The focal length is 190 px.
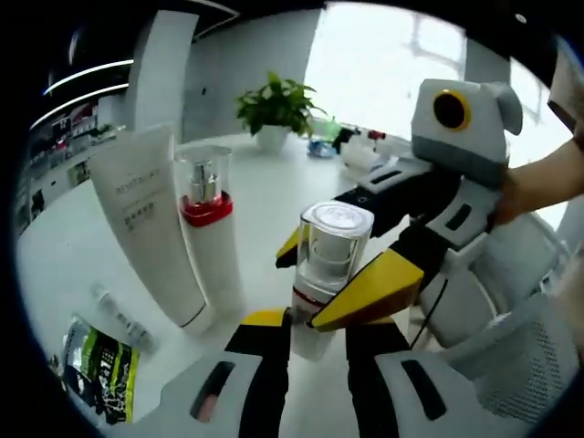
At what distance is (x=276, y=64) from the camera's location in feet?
5.906

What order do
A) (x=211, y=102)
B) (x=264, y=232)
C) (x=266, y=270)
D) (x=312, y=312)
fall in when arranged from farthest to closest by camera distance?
(x=211, y=102) > (x=264, y=232) > (x=266, y=270) > (x=312, y=312)

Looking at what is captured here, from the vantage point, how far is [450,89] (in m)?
0.074

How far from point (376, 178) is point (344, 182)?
49.4 cm

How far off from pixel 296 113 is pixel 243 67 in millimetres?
2207

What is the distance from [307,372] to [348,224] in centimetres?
15.6

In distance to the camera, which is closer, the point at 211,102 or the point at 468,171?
the point at 468,171

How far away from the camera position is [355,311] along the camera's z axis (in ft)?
0.224

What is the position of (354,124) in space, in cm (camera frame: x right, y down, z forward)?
(48.8, -112.1, 193.1)

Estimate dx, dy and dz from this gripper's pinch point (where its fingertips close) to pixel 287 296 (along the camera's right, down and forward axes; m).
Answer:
(-0.025, 0.036, 0.097)

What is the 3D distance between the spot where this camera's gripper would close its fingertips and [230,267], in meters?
0.073

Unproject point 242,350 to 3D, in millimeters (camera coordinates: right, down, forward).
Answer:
(-29, 53, 65)

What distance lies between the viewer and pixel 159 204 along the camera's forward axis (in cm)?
9.1

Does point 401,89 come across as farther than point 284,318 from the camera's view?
Yes

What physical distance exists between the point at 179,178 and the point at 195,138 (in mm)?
3298

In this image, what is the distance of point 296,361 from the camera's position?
152 mm

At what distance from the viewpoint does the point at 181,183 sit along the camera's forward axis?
0.105 m

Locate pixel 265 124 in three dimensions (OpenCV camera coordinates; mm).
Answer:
(-186, -405, 695)

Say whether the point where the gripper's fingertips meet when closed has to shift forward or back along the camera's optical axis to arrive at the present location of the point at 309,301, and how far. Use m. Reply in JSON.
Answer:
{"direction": "back", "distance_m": 0.038}

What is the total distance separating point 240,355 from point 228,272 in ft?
0.332

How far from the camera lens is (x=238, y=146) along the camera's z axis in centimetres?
86.7

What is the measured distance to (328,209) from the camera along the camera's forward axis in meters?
0.087

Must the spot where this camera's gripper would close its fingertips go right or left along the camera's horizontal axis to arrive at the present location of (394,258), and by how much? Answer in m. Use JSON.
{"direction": "right", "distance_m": 0.039}

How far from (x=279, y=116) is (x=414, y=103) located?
1.755 meters

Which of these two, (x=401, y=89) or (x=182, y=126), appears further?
(x=182, y=126)

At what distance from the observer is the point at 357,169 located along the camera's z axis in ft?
2.006

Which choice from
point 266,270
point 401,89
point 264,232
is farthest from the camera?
point 401,89
